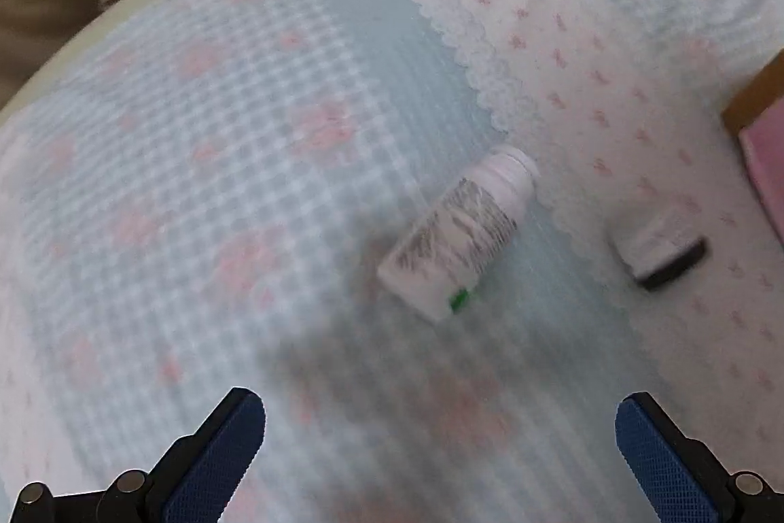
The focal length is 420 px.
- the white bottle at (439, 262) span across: 4.5 cm.
